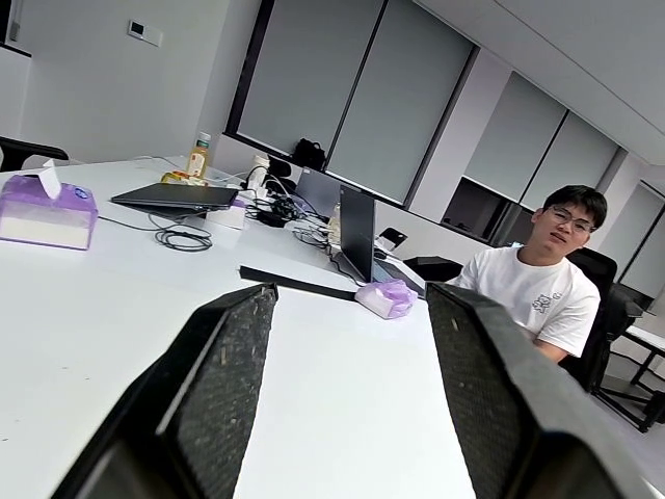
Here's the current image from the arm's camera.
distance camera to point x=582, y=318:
42.3 in
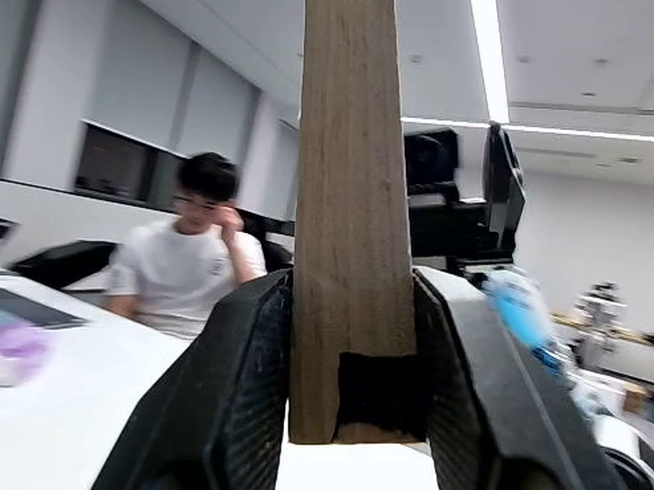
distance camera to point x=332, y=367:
3.4 in
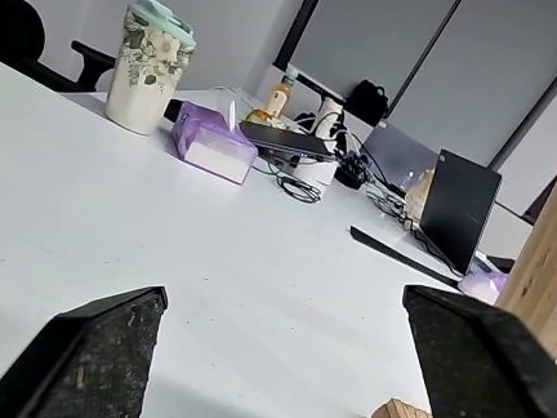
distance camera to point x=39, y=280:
8.5 in
